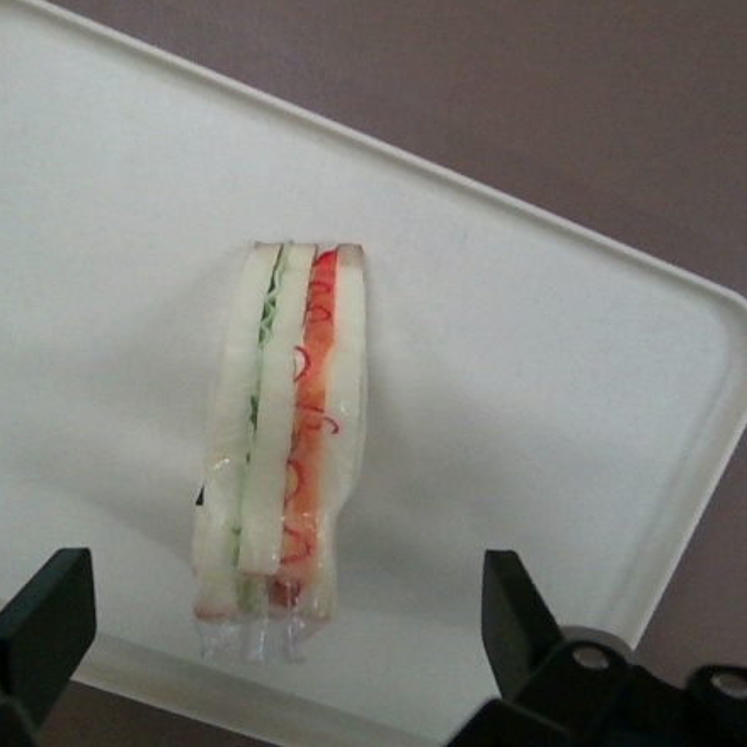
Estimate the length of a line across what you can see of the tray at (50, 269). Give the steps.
Actual size ≈ 26.7 cm
Edges: (129, 696), (364, 136)
Apparent size = √((364 − 129)² + (696 − 136)²) = 607 px
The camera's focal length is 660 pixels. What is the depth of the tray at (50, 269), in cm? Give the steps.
Depth = focal length × actual size ÷ apparent size = 660 × 26.7 ÷ 607 = 29.0 cm
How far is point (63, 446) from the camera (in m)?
0.280
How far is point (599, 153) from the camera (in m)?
0.273
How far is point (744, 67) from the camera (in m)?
0.271
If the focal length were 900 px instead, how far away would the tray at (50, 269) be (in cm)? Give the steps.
Depth = focal length × actual size ÷ apparent size = 900 × 26.7 ÷ 607 = 39.6 cm
